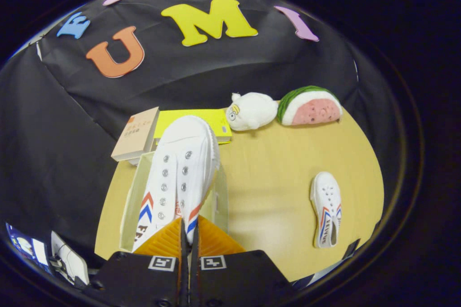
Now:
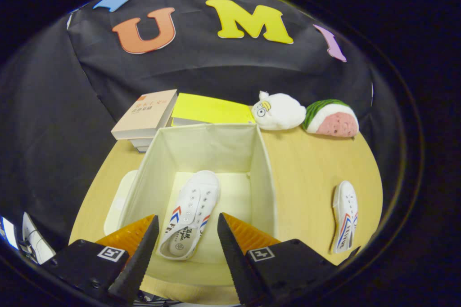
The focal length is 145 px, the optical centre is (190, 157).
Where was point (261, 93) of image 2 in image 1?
[233, 95]
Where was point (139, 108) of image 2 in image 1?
[130, 131]
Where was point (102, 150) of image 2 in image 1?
[109, 171]
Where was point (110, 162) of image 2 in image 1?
[117, 178]
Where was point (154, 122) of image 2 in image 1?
[142, 144]
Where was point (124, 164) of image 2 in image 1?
[127, 180]
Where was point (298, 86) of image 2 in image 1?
[273, 77]
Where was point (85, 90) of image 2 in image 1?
[81, 117]
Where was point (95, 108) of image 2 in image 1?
[94, 131]
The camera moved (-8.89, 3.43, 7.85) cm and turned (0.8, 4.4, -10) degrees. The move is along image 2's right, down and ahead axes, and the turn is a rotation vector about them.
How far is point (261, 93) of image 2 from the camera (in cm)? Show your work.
Same point in image 1: (233, 95)
Lens distortion: too large to triangulate
Depth by eye ~ 43.8 cm
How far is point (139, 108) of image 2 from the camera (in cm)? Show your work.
Same point in image 1: (130, 131)
Lens distortion: too large to triangulate
Depth by eye ~ 46.9 cm
